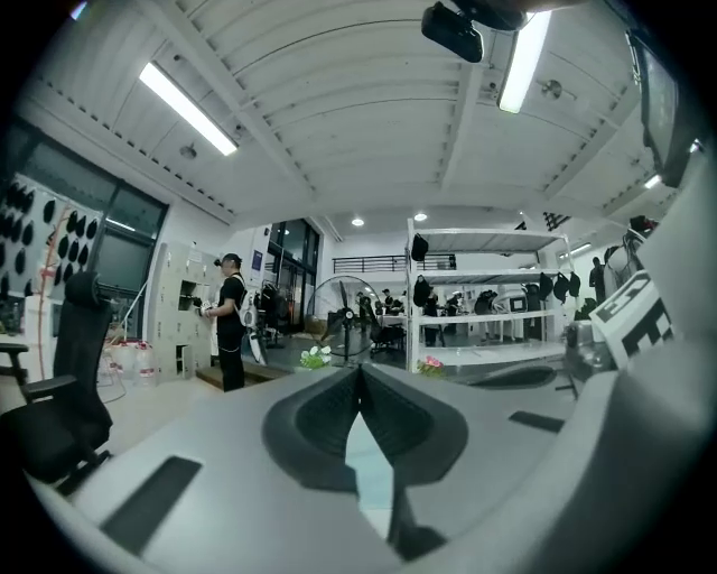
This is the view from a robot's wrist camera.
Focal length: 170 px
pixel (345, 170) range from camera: 2041 millimeters.
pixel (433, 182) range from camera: 2147 millimeters.
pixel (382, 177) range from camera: 2149 millimeters.
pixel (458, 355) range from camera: 1408 millimeters.
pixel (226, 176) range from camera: 1850 millimeters.
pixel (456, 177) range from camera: 1948 millimeters.
